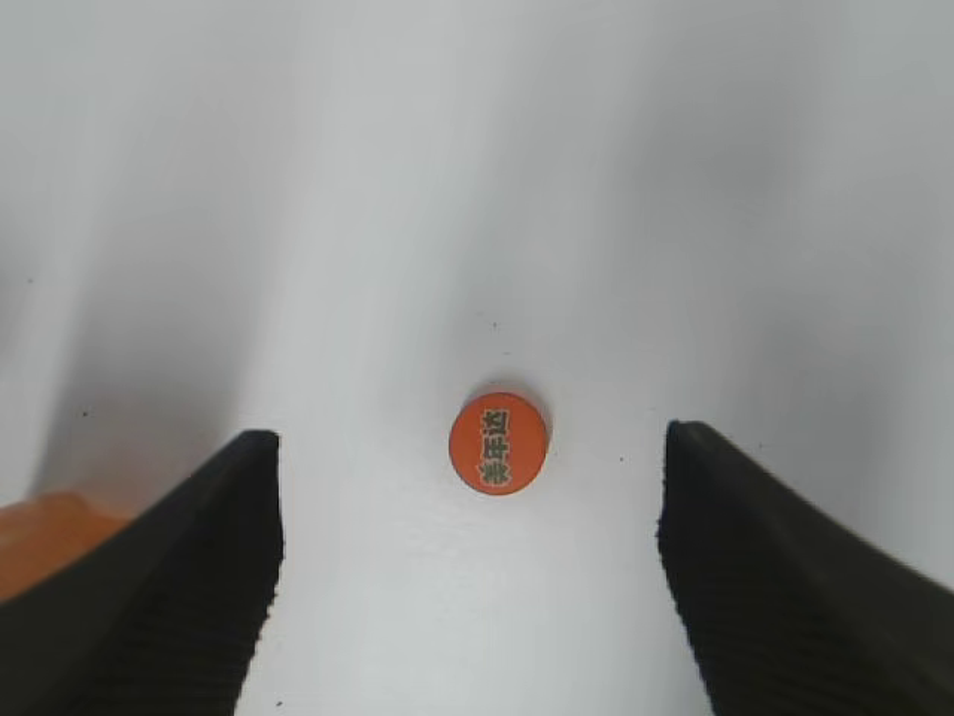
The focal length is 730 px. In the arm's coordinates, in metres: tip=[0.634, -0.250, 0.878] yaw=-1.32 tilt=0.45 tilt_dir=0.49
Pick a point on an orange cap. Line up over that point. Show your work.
Orange cap: at (498, 436)
Going straight down, the gripper lands at: (501, 424)
Gap right in the image ≈ -0.001 m
Gap up in the image ≈ -0.004 m
Image right, in the arm's axes = (cos(yaw), sin(yaw)) = (cos(-1.32), sin(-1.32)) = (0.248, -0.969)
Image up, in the arm's axes = (-sin(yaw), cos(yaw)) = (0.969, 0.248)
Move = gap right · image right + gap up · image up = -0.001 · (0.248, -0.969) + (-0.004) · (0.969, 0.248) = (-0.004, 0.000) m
Goal = tip + move = (0.634, -0.250) + (-0.004, 0.000) = (0.630, -0.250) m
Distance to move = √((-0.004)² + 0.000²) = 0.004 m
Lined up to begin with (within 0.02 m)? 0.004 < 0.02, so yes
